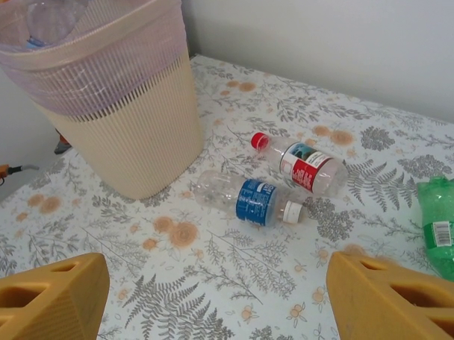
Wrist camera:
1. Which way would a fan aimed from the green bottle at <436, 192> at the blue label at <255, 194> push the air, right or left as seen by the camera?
Left
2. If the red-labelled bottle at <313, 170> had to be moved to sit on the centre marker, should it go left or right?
Left
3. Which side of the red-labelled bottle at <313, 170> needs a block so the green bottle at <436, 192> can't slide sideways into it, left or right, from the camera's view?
Right
